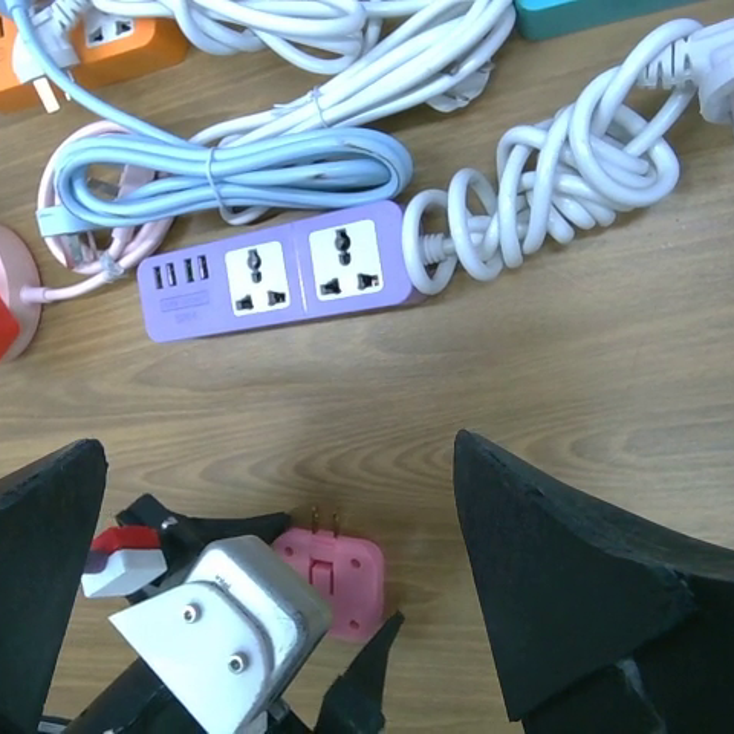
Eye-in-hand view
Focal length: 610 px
If a robot mixed up left and right and fetched what it thought was the right one of the purple power strip and the orange adapter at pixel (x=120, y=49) in this image, which would it bring, the orange adapter or the purple power strip?
The orange adapter.
If a cloth is pulled across the picture starting from the left edge, which gets covered first: the purple power strip or the orange adapter?
The orange adapter.
Moving your eyes upward from the bottom of the picture, which do you hit first: the purple power strip or the orange adapter?
The purple power strip.
